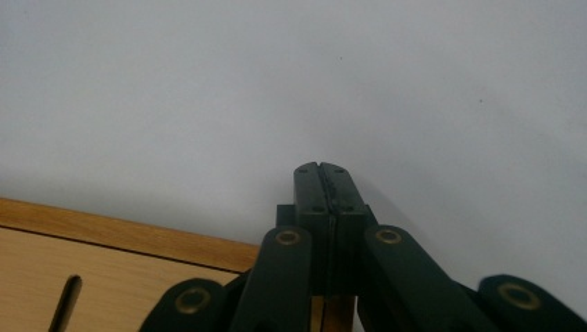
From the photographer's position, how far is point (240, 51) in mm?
140

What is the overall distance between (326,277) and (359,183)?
54mm

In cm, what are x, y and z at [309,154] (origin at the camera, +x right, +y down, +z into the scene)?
(0.7, -0.5, 12.4)

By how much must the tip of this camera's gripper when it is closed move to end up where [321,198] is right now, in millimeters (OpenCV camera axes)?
(-2, 2, -36)

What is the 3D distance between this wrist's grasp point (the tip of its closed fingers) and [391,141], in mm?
37

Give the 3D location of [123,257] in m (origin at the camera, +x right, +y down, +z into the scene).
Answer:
(-0.054, 0.030, 0.096)

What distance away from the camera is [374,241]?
65 mm

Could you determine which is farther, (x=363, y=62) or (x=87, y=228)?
(x=363, y=62)

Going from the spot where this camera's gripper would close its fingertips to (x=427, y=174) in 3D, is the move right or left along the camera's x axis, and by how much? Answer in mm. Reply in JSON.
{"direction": "right", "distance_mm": 44}

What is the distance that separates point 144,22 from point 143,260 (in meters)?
0.119

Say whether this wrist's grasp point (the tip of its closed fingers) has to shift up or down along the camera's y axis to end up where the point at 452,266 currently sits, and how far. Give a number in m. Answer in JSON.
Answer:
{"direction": "down", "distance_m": 0.030}

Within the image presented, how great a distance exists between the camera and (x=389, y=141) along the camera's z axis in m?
0.123

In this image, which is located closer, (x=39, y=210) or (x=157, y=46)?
(x=39, y=210)

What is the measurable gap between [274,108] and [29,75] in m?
0.121

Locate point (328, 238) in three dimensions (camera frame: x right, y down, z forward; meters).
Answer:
(0.008, 0.017, 0.071)

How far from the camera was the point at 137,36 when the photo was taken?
14.6 centimetres

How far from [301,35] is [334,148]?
58 mm

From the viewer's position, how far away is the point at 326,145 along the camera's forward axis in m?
0.125

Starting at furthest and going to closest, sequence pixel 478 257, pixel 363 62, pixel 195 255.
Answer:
pixel 363 62 → pixel 478 257 → pixel 195 255

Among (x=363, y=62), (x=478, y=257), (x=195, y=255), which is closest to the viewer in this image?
(x=195, y=255)

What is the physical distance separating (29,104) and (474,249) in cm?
20.0

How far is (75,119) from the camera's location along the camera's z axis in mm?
135

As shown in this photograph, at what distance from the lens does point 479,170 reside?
0.118 metres

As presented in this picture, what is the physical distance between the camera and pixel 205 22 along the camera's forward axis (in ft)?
0.480

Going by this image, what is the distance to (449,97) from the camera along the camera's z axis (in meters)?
0.127

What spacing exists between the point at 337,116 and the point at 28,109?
14.2 cm
